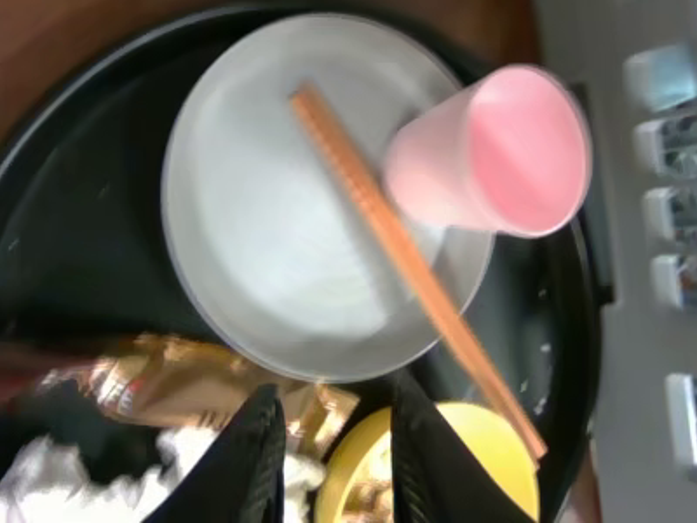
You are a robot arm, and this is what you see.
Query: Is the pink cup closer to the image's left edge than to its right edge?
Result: No.
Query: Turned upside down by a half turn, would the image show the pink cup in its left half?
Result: Yes.
